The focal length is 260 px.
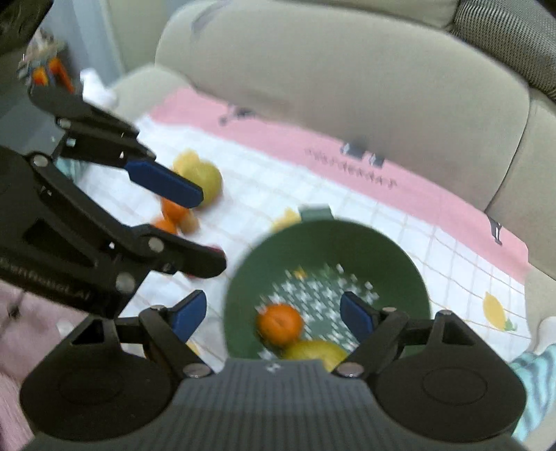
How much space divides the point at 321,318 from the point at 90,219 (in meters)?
0.255

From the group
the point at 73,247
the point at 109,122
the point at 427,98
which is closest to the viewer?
the point at 73,247

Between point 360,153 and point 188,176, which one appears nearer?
point 188,176

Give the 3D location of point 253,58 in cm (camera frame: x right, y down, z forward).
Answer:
(-4.3, -37.6, 46.6)

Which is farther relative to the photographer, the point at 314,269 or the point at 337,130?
the point at 337,130

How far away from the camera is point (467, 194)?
380mm

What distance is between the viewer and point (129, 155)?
0.436 feet

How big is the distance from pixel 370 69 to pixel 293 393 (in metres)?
0.488

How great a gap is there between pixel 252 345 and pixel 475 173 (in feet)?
1.485

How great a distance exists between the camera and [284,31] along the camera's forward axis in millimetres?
408

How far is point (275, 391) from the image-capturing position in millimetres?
45

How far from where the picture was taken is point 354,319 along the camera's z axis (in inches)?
4.58

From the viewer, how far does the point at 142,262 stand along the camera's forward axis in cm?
9.0

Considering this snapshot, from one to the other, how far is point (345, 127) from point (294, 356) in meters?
0.405

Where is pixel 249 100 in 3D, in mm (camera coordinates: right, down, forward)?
(-54, -297, 525)

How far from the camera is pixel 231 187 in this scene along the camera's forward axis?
0.389 metres

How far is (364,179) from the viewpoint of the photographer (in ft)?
1.299

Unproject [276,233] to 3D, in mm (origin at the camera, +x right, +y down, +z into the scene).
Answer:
(3, 0, 243)

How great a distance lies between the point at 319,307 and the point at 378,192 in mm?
206

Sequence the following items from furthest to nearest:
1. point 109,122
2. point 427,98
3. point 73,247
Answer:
point 427,98
point 109,122
point 73,247

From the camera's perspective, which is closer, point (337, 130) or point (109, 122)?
point (109, 122)

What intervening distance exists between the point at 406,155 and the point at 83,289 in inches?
19.15

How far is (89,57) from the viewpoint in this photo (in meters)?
1.167
